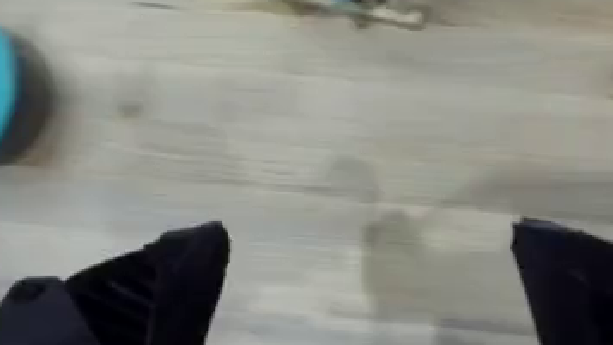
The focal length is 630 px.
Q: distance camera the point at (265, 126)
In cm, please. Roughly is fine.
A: 49
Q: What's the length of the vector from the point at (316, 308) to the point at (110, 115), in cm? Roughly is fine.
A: 22
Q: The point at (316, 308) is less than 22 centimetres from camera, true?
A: nope
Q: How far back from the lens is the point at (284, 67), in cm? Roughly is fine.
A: 49
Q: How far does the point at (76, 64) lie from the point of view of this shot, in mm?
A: 520
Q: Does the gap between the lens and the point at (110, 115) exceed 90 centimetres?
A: nope
